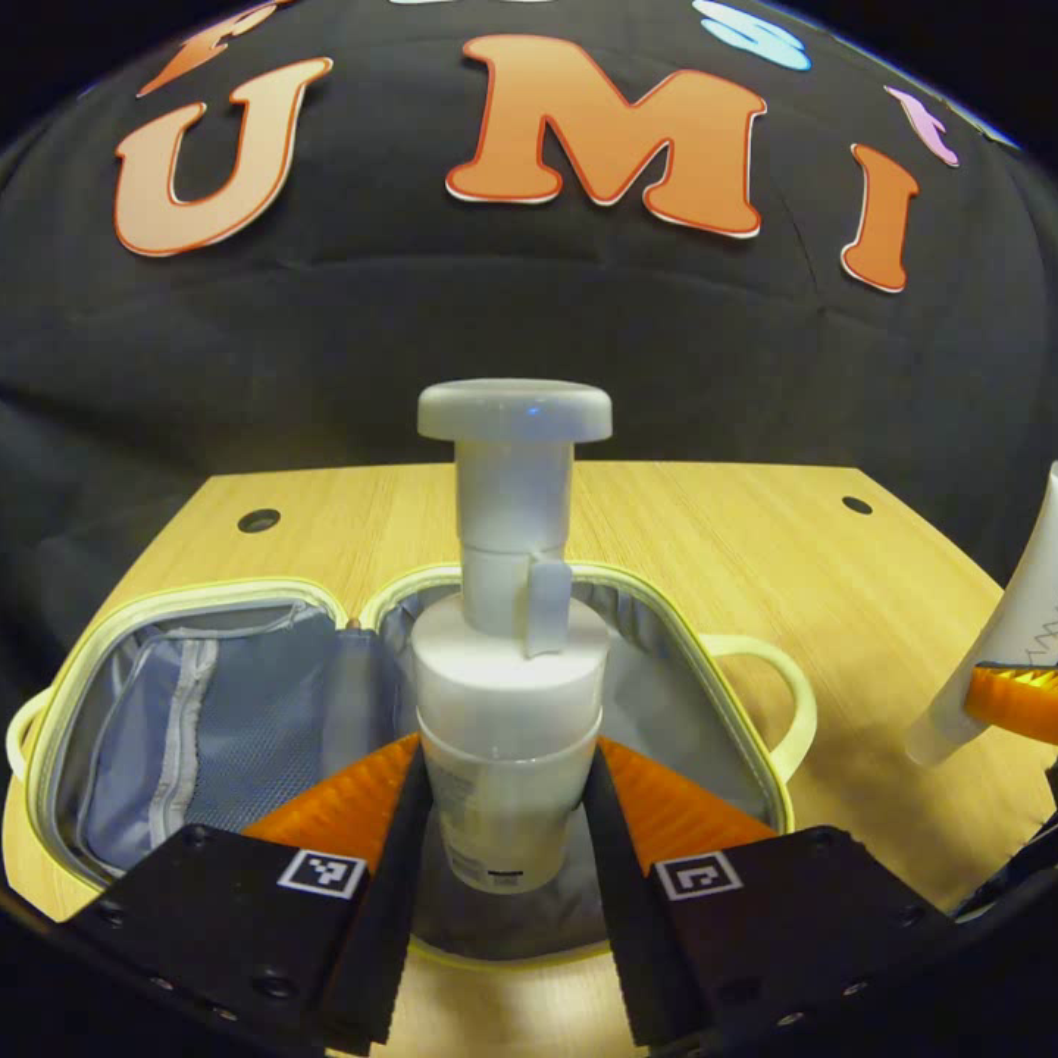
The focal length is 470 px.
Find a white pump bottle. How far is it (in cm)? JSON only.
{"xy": [507, 644], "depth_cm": 8.5}
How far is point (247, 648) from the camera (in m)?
0.15
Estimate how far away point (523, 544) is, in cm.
7.9
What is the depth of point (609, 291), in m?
0.22
